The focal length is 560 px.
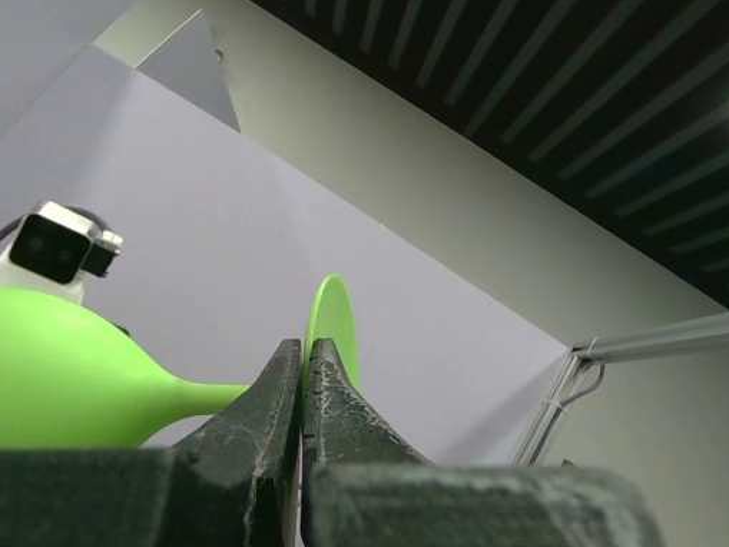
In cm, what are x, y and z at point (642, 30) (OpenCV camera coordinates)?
(81.7, -71.4, 163.5)

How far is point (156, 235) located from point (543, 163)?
6.274 feet

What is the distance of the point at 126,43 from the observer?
236.1 cm

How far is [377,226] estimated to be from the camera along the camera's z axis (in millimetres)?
936

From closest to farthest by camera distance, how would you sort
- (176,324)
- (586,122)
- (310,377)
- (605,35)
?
(310,377) < (176,324) < (605,35) < (586,122)

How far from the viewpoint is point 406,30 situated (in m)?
2.090

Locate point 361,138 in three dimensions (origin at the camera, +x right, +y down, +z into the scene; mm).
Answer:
(-14, -589, 2408)

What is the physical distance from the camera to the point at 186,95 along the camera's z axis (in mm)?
1286

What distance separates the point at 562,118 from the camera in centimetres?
212.0

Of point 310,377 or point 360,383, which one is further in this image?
point 360,383

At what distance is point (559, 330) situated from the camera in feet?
7.628

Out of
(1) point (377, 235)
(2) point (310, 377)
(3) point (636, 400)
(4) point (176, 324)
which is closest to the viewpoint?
(2) point (310, 377)

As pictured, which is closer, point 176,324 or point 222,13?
point 176,324

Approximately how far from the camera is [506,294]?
7.646 ft

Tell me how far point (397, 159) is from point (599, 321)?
108.4 cm

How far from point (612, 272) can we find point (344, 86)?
1418mm

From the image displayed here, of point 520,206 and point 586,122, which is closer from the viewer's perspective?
point 586,122

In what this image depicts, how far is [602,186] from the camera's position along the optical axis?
2.303m

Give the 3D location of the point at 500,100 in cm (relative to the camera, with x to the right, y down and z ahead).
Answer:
(53.7, -68.3, 220.0)

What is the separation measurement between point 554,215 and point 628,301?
18.54 inches

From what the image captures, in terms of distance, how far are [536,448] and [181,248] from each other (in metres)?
0.645

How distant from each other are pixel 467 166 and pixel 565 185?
0.423 meters

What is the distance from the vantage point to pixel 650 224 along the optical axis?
236.3cm
